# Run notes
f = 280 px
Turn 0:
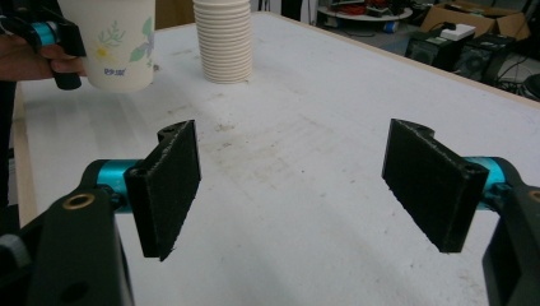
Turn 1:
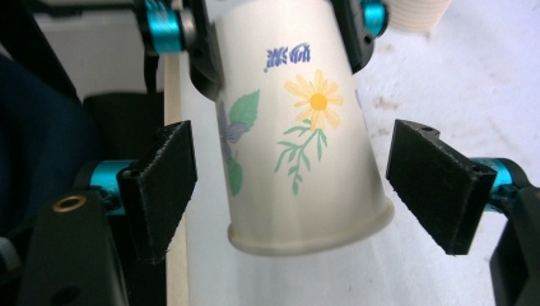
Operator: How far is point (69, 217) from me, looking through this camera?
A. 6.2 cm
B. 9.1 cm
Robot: A
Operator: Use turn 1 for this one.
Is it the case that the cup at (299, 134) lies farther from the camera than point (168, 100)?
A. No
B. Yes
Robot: A
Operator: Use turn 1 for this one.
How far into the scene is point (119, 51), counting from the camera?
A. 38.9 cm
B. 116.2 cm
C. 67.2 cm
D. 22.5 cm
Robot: B
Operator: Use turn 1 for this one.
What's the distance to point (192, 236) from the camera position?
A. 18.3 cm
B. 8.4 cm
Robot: A
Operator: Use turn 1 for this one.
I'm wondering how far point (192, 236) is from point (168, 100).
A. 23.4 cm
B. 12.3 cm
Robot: B
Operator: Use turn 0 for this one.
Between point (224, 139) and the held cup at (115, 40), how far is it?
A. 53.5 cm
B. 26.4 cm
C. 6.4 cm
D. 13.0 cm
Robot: D
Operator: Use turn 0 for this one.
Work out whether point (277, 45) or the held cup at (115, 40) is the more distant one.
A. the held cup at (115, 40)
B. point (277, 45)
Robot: B
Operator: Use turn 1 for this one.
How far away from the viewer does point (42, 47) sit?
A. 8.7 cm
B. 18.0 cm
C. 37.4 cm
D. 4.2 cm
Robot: C
